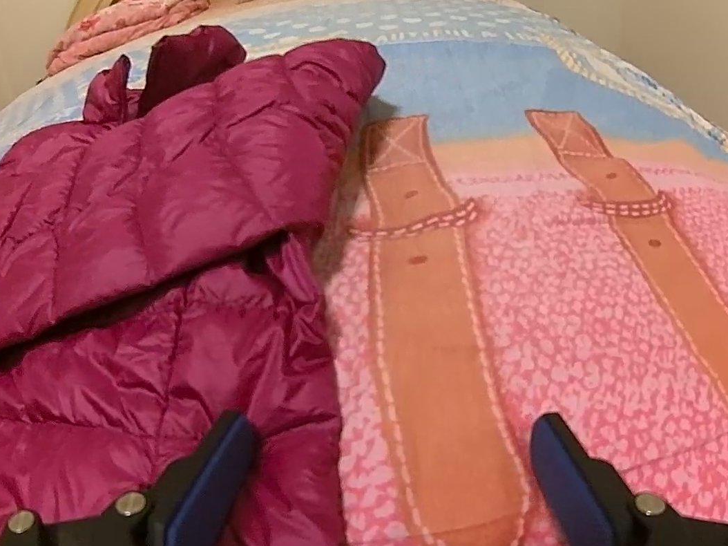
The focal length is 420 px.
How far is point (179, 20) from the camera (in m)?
1.01
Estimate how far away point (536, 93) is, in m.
0.31
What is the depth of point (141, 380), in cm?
11.4
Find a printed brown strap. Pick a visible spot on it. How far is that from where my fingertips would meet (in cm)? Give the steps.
Where the fingertips would meet: at (390, 420), depth ≈ 12.9 cm
Printed brown strap: at (447, 359), depth ≈ 13.7 cm
Ahead = object depth − fingertip depth = 13.7 − 12.9 = 0.8 cm
Right of the fingertips ≈ 1.9 cm
Down from the fingertips ≈ -1.8 cm
Total distance = √(ahead² + right² + down²) = √(0.8² + 1.9² + (-1.8)²) = 2.7 cm
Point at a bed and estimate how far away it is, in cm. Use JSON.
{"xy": [606, 318], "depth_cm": 14.5}
